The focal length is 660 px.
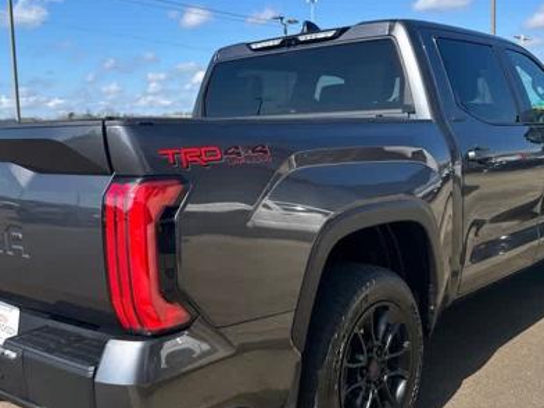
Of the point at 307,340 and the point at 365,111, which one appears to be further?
the point at 365,111

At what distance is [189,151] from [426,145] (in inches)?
59.5

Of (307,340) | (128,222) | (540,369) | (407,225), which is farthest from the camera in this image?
(540,369)

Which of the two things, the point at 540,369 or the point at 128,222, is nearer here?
the point at 128,222

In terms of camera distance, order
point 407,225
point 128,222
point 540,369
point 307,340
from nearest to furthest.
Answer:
1. point 128,222
2. point 307,340
3. point 407,225
4. point 540,369

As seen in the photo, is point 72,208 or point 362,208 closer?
point 72,208

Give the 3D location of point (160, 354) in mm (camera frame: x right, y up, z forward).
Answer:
(-332, -447, 1956)

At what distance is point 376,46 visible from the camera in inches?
142

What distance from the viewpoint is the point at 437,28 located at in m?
3.77

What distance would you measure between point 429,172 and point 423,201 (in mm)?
168

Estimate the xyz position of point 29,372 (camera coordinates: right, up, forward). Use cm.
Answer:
(-78, -54, 210)

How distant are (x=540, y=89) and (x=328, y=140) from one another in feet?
9.30

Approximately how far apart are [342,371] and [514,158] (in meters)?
1.95

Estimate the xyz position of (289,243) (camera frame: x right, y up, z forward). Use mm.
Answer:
(59, -138, 2316)

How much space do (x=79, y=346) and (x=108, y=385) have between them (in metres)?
0.22

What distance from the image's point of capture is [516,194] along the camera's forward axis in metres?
4.01

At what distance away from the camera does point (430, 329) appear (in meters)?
3.36

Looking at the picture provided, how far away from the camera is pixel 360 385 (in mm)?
2809

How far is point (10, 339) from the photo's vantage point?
2.23 meters

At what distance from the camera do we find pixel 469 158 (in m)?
3.49

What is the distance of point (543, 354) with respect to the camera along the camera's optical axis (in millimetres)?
4240

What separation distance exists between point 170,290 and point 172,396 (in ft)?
1.07

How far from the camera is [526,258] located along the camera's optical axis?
170 inches
